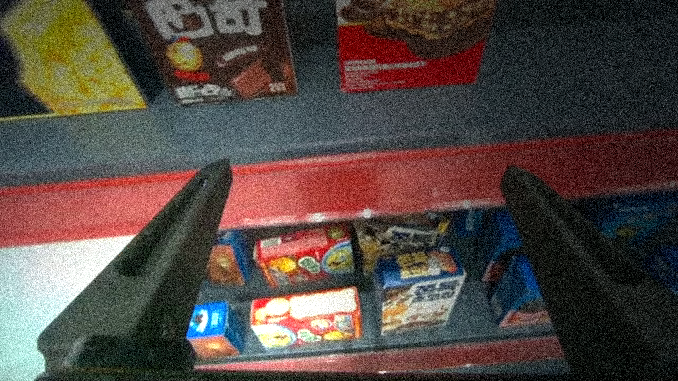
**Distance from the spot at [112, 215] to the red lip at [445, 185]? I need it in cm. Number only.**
21.8

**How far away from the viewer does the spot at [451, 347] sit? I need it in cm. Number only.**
51.1

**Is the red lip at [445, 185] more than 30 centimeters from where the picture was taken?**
no

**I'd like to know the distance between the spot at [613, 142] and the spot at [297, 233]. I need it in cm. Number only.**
40.0

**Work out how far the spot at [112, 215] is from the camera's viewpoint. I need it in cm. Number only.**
22.7

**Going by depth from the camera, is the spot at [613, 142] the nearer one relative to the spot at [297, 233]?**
yes

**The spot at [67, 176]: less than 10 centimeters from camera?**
no

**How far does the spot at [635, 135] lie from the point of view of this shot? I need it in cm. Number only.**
21.5

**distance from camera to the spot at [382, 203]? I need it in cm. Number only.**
23.0

